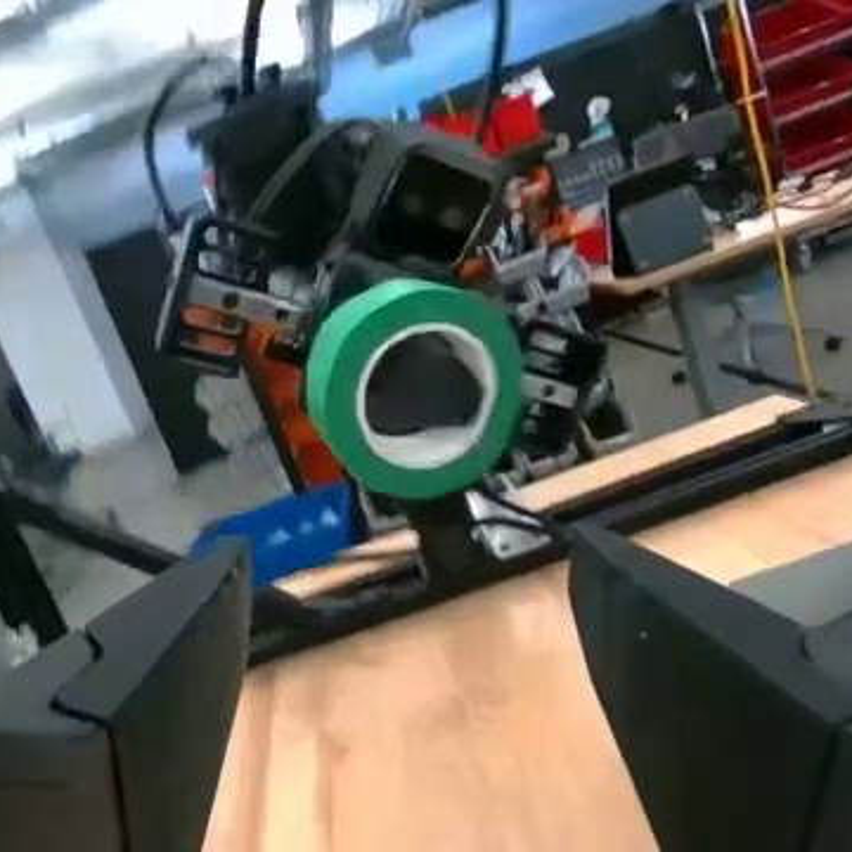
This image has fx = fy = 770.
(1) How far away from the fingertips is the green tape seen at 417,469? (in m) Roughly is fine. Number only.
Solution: 0.11
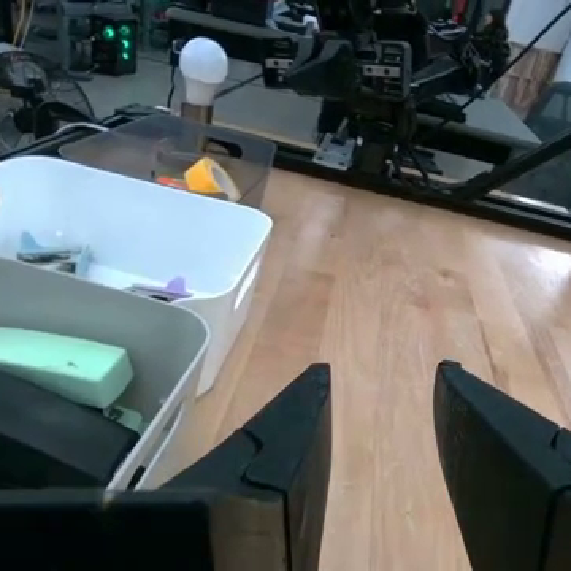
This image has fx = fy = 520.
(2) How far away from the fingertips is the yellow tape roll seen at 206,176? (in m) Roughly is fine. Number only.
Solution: 0.43
